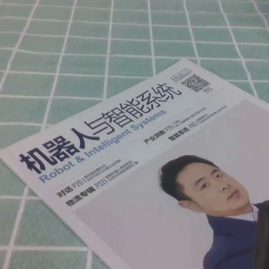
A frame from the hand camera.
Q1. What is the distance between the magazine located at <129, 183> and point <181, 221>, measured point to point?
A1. About 5cm

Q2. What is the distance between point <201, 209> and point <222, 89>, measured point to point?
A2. About 15cm

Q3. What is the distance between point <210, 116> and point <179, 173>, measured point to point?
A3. About 8cm

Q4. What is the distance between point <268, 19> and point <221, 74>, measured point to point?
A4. About 17cm

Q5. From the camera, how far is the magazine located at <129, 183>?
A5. About 29cm

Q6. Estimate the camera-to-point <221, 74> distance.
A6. About 41cm

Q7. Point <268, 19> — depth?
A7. About 52cm

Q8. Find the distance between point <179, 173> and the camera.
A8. About 29cm

